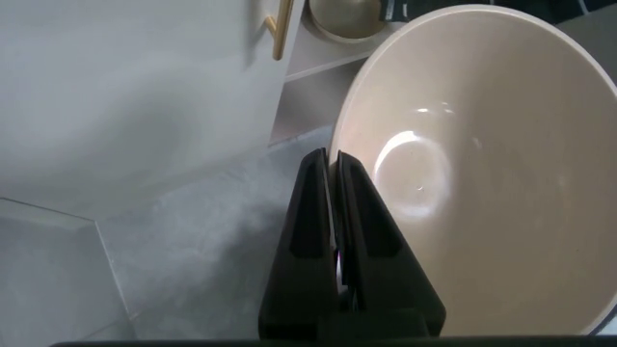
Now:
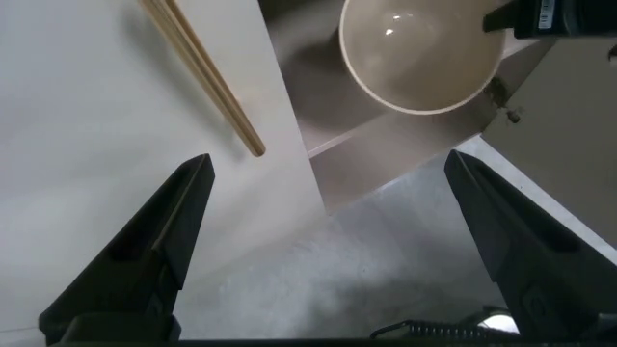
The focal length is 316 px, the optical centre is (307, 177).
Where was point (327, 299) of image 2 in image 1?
[254, 219]
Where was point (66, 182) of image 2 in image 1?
[145, 51]
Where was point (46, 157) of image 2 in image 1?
[153, 26]
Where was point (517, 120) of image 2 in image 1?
hidden
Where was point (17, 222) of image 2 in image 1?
[90, 77]
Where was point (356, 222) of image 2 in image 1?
[284, 159]
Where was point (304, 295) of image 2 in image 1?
[234, 216]
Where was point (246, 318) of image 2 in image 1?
[179, 234]
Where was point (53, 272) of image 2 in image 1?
[67, 139]
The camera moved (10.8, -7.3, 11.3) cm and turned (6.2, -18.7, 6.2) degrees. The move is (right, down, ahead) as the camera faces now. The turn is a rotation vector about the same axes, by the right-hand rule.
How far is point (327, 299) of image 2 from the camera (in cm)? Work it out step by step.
In image 1: (254, 219)
Lens distortion: small
With the camera's turn undone = (254, 219) rotated by (-6.2, 18.7, -6.2) degrees = (365, 255)
Disparity in y = 255 - 299 = -44 px
Pixels from centre = 255 - 177 = 78 px
Depth = (focal length * move down - pixels from centre * move ahead) / disparity = (316 * (-7.3) - 78 * 11.3) / (-44) = (-2306.8 - 881.4) / (-44) = -3188.2 / (-44) = 72.5 cm
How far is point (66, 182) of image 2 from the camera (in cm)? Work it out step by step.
In image 1: (145, 51)
Lens distortion: small
With the camera's turn undone = (145, 51) rotated by (-6.2, 18.7, -6.2) degrees = (254, 110)
Disparity in x = 254 - 66 = 188 px
Pixels from centre = 254 - 307 = -53 px
Depth = (focal length * move right - pixels from centre * move ahead) / disparity = (316 * 10.8 - (-53) * 11.3) / 188 = (3412.8 - (-598.9)) / 188 = 4011.7 / 188 = 21.3 cm
